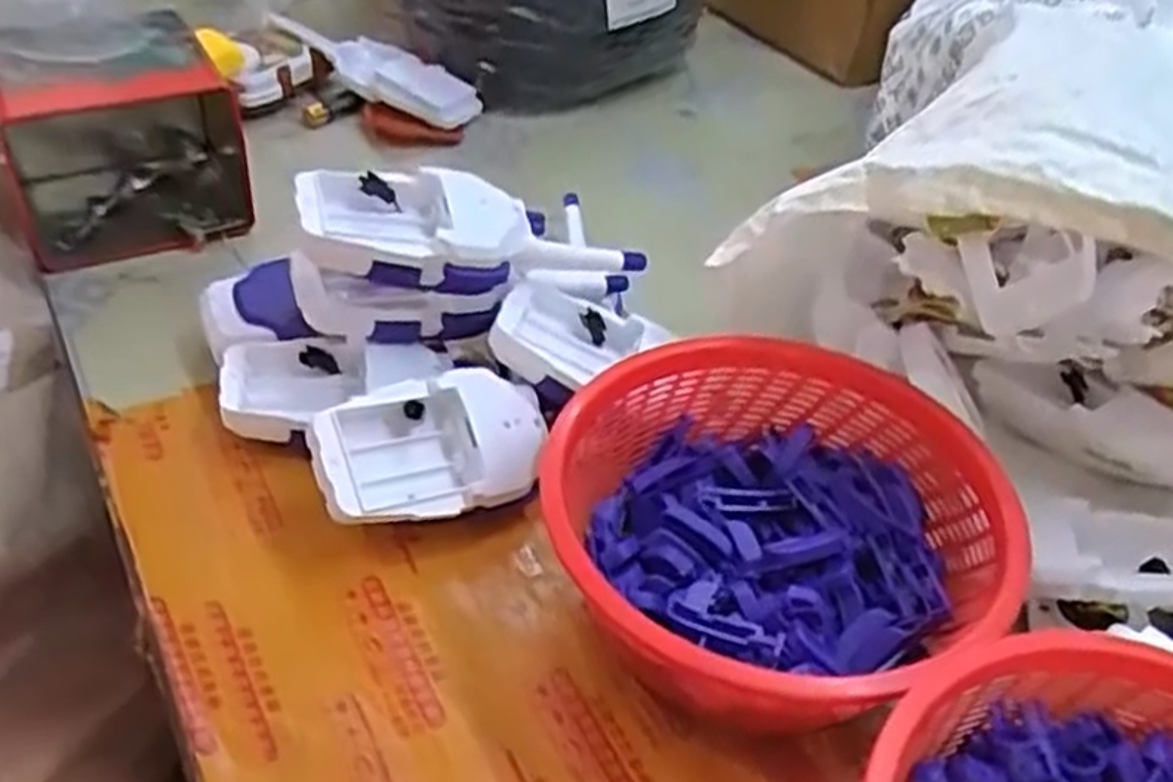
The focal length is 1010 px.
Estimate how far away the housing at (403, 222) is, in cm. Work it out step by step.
Edges: (299, 223), (529, 220)
Actual size ≈ 10.8 cm
Size in pixels = √((529 - 299)² + (223 - 220)²) = 230 px
Depth = focal length × actual size / size in pixels = 1010 × 10.8 / 230 = 47.4 cm
